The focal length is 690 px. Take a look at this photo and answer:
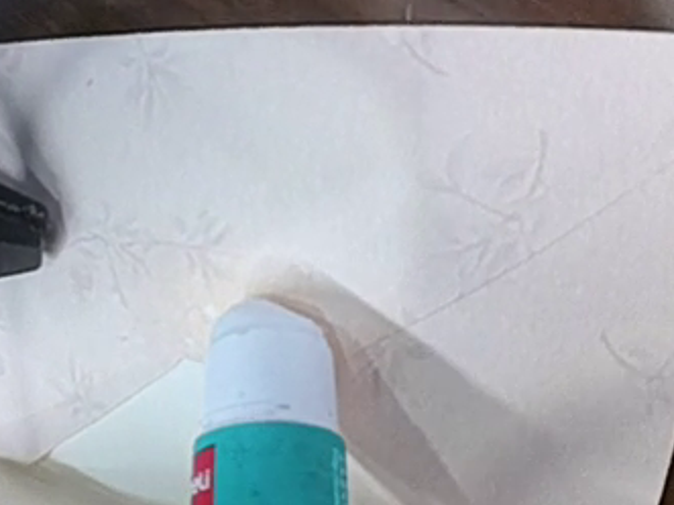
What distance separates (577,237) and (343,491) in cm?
4.9

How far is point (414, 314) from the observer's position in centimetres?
11.0

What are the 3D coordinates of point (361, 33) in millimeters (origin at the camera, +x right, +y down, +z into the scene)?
(4, -34, 103)

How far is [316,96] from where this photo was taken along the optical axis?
0.109m

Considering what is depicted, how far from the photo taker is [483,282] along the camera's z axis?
10.4cm

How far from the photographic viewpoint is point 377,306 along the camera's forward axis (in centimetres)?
11.2

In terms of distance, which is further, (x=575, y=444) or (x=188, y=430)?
(x=188, y=430)

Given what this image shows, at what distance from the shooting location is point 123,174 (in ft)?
0.422

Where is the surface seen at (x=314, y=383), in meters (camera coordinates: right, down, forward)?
(-0.003, 0.019, 0.101)

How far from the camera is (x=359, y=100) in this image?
0.347ft

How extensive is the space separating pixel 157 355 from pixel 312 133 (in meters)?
0.057

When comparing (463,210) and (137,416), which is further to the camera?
(137,416)

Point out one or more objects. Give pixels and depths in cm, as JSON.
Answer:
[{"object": "teal glue stick", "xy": [267, 475], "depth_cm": 8.9}, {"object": "cream letter", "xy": [121, 457], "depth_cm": 14.6}]

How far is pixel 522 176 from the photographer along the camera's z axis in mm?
98

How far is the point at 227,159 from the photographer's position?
0.118 m

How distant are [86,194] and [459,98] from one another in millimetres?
78

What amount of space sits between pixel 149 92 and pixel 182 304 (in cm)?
4.0
